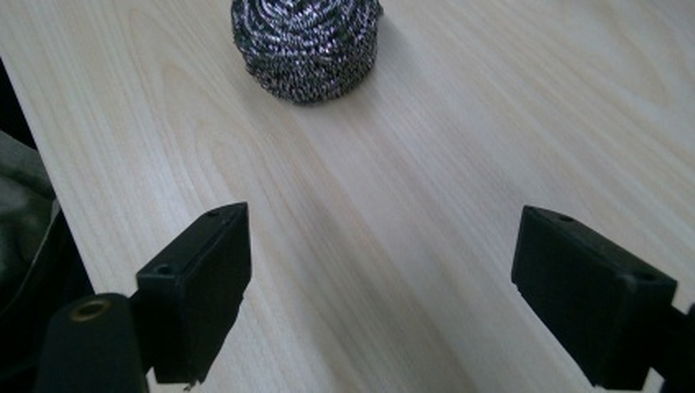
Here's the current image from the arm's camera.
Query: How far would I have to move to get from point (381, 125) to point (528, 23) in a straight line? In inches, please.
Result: 3.3 in
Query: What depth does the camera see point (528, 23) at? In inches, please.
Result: 6.4 in
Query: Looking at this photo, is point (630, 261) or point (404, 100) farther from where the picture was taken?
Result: point (404, 100)
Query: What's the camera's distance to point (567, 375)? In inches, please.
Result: 4.8 in
